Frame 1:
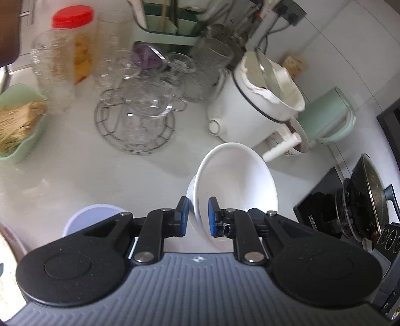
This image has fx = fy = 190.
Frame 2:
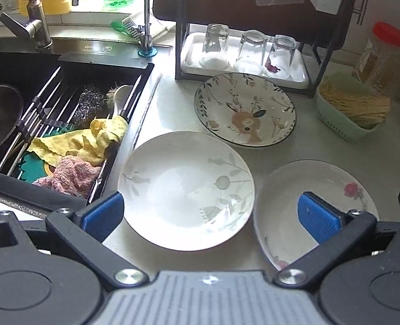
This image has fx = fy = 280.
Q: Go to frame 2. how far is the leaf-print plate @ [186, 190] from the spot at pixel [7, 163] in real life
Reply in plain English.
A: A straight line from the spot at pixel [7, 163] to the leaf-print plate @ [186, 190] would be 37.6cm long.
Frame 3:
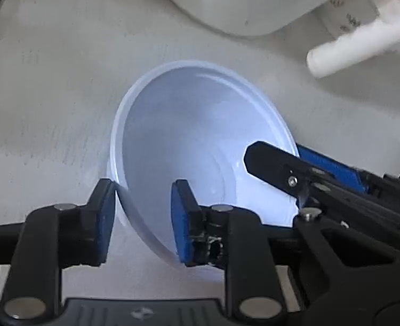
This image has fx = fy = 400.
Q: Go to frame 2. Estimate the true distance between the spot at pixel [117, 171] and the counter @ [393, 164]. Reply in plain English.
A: The 3D distance between the spot at pixel [117, 171] and the counter @ [393, 164] comes to 51.9cm.
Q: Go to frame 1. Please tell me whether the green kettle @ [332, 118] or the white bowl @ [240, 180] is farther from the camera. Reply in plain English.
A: Checking the green kettle @ [332, 118] against the white bowl @ [240, 180], the farther from the camera turns out to be the green kettle.
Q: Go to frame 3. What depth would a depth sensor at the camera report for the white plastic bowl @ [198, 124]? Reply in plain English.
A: The camera depth at the white plastic bowl @ [198, 124] is 22.3cm.
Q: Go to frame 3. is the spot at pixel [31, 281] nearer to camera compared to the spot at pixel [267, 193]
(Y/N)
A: Y
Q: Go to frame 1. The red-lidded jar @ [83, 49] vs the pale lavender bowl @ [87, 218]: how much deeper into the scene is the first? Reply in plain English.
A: How much farther the red-lidded jar @ [83, 49] is than the pale lavender bowl @ [87, 218] from the camera: 7.8cm.
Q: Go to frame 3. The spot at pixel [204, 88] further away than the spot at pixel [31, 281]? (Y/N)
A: Y
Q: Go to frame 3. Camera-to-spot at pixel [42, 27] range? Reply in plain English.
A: Looking through the camera, the spot at pixel [42, 27] is about 22.0cm away.
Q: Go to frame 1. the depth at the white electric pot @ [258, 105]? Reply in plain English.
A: The white electric pot @ [258, 105] lies at roughly 33.8cm from the camera.
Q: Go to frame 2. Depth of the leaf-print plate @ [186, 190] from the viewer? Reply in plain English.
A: The estimated depth of the leaf-print plate @ [186, 190] from the camera is 40.5cm.
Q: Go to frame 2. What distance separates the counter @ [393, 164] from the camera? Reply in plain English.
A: The depth of the counter @ [393, 164] is 46.0cm.
